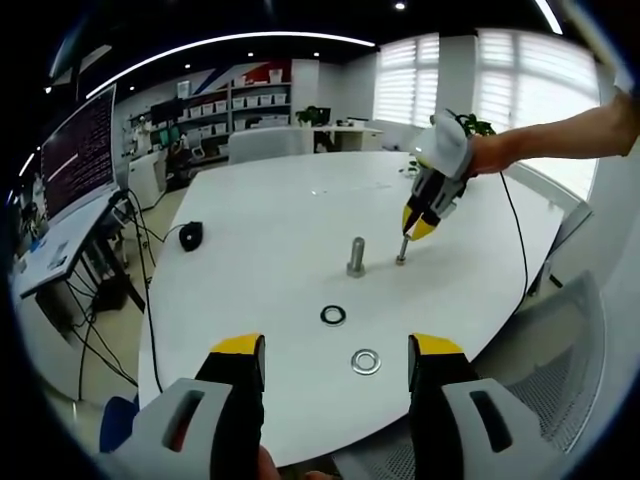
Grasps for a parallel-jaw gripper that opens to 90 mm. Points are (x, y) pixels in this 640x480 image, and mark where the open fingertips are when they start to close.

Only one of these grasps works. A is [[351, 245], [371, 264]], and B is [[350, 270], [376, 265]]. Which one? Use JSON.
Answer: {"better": "A", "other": "misses"}

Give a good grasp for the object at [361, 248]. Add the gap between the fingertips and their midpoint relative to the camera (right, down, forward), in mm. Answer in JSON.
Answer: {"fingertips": [[344, 258], [369, 254]], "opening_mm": 43, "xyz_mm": [44, 20, 343]}

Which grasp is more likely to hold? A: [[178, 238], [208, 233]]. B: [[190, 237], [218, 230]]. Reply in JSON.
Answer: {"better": "A", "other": "finger_hits_object"}

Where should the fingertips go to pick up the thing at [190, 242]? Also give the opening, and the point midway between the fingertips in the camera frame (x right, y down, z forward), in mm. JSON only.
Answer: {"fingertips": [[177, 245], [207, 229]], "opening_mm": 88, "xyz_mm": [-327, -16, 426]}

